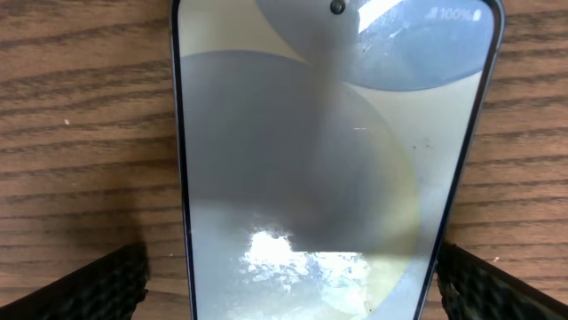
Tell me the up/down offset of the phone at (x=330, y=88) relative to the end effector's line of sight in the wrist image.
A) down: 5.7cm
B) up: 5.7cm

B

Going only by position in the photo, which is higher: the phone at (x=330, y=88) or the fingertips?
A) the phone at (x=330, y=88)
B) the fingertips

A

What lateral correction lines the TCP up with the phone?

Right: 1.2cm.

